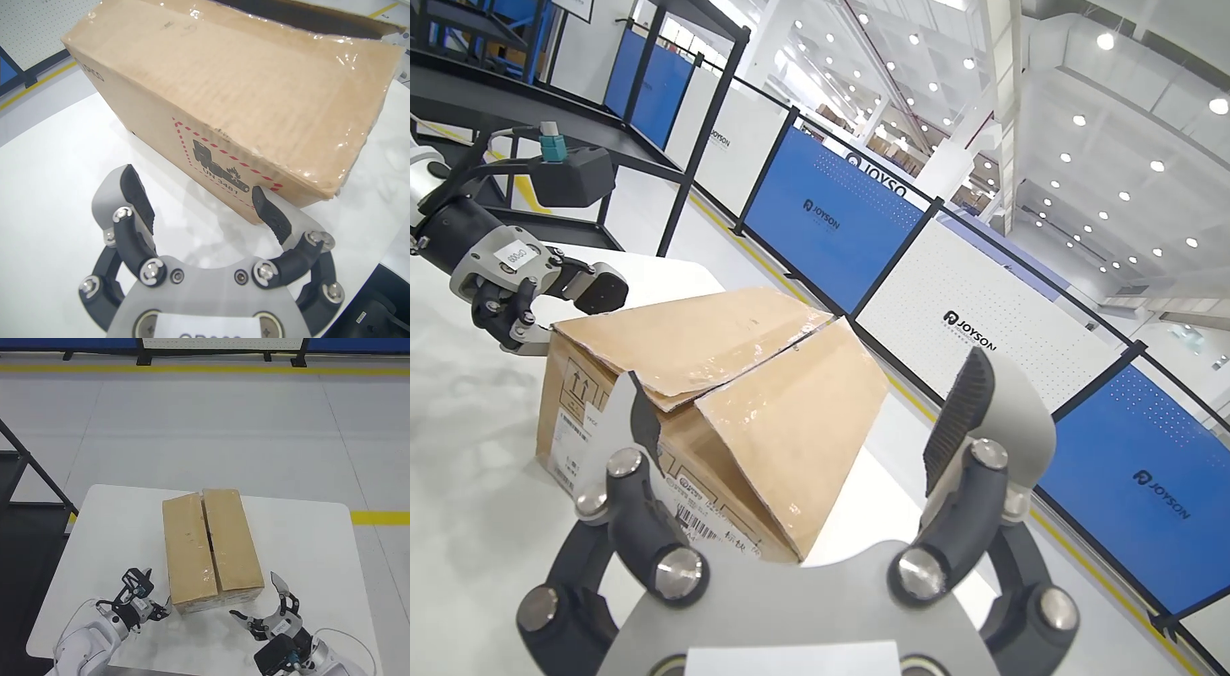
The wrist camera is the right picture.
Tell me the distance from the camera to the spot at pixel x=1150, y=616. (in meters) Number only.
1.77

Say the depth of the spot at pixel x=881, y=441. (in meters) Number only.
1.73

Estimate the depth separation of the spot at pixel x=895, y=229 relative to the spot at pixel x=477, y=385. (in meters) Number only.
2.12

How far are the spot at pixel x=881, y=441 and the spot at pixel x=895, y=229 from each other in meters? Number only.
1.56

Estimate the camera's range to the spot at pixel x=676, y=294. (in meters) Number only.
0.64

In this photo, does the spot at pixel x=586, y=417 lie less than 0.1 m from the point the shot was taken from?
No

